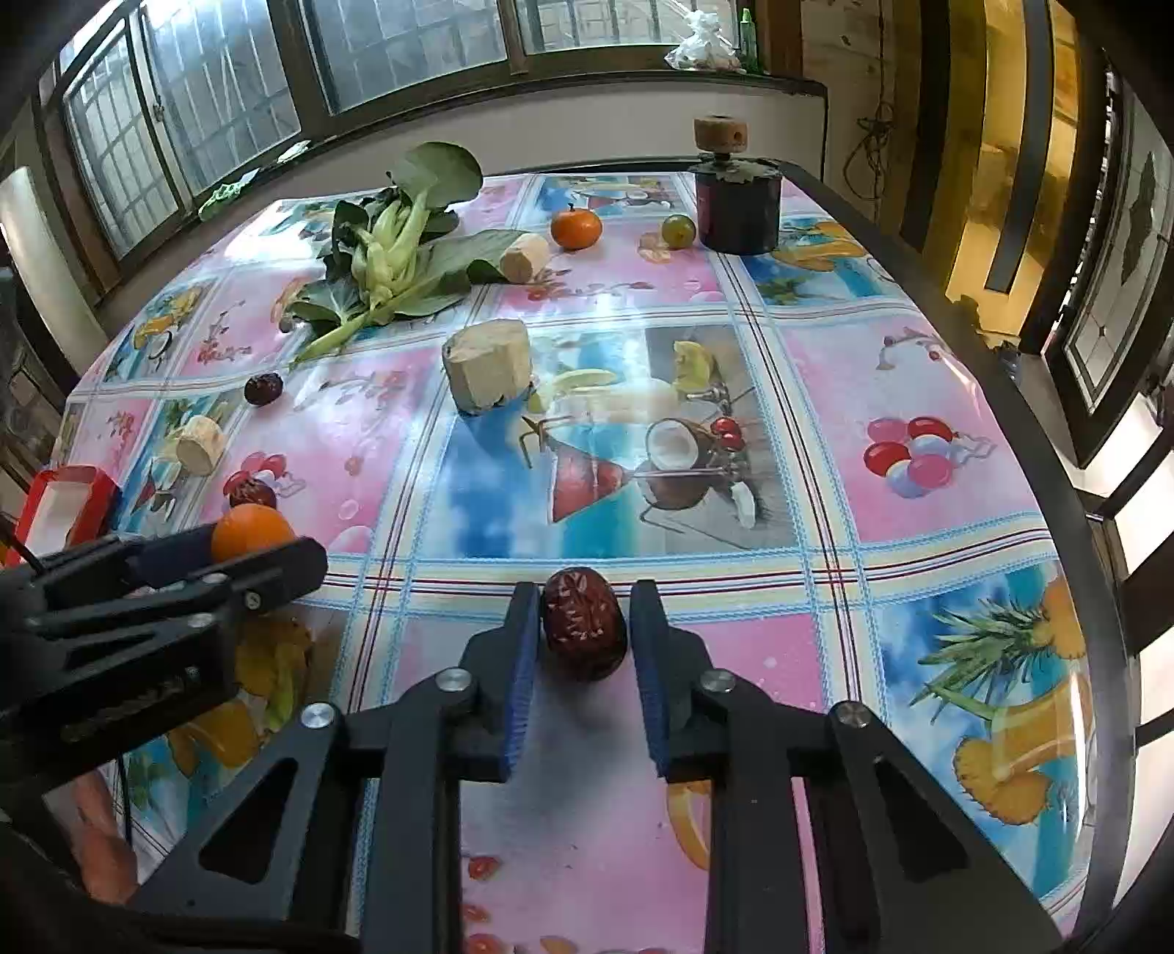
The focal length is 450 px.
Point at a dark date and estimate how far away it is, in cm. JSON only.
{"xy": [585, 627], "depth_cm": 10.4}
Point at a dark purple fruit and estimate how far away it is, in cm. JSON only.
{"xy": [263, 389], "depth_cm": 20.2}
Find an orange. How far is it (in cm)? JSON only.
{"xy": [250, 528], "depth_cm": 11.9}
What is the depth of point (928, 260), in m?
0.762
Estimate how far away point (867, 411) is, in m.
0.151
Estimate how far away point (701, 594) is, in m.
0.122
